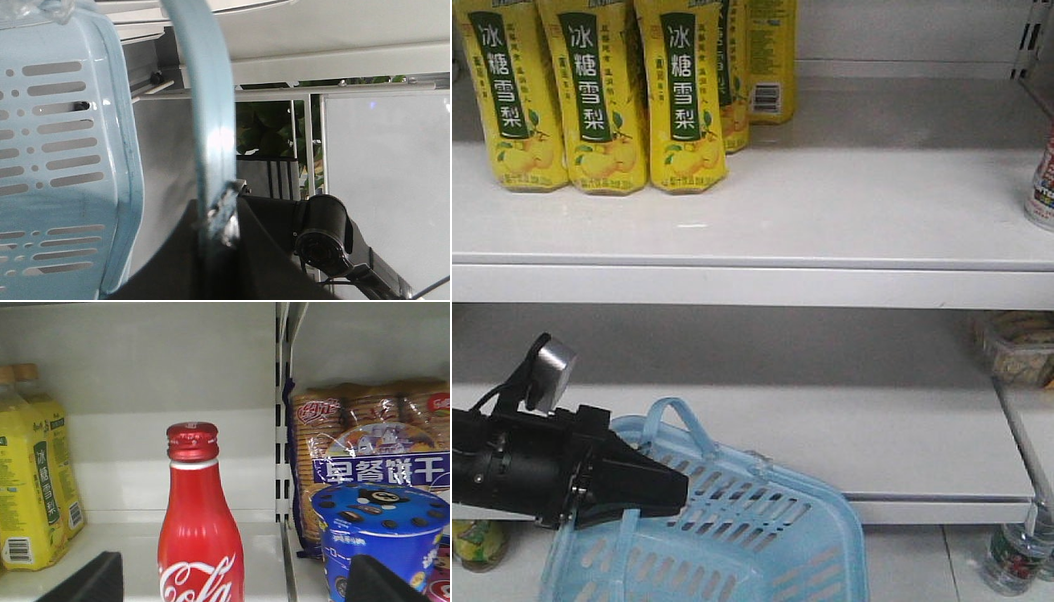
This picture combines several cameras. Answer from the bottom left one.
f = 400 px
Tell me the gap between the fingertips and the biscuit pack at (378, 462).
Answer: about 32.1 cm
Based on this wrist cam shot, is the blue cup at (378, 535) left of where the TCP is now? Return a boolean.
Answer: false
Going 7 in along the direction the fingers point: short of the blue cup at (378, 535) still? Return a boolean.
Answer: false
